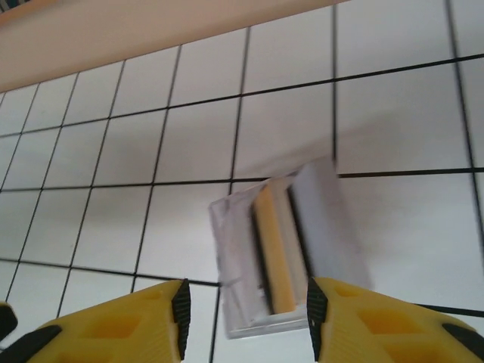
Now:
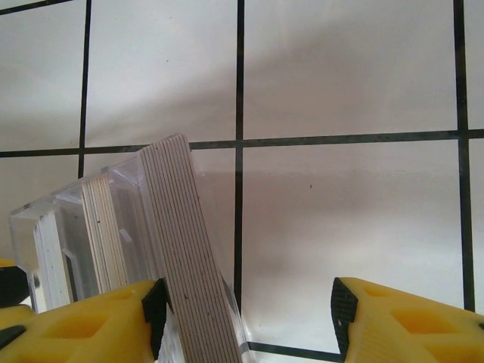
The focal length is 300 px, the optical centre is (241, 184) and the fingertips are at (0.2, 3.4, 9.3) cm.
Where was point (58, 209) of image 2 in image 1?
[246, 202]
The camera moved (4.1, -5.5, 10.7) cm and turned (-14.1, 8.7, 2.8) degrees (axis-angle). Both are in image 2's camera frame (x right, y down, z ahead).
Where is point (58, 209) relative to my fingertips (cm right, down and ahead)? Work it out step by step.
Same point in image 1: (246, 202)
Lens distortion: small
Without the rotation = (246, 202) rotated by (14.1, -8.7, -2.8) degrees = (199, 128)
Disparity in x = 199 - 58 = 141 px
Pixels from centre = 199 - 241 = -42 px
Depth = (focal length * move right - pixels from centre * move ahead) / disparity = (300 * 4.1 - (-42) * 10.7) / 141 = (1230 - (-449.4)) / 141 = 1679.4 / 141 = 11.9 cm
Right of the camera = (x - centre x) * depth / focal length = (58 - 241) * 11.9 / 300 = -7.3 cm
Down from the camera = (y - centre y) * depth / focal length = (209 - 184) * 11.9 / 300 = 1.0 cm
From the fingertips = (right, down, depth) - fingertips = (-7.3, 1.0, 11.9) - (0.2, 3.4, 9.3) = (-7.5, -2.4, 2.6) cm
If I closed now, would that point be between the fingertips? no
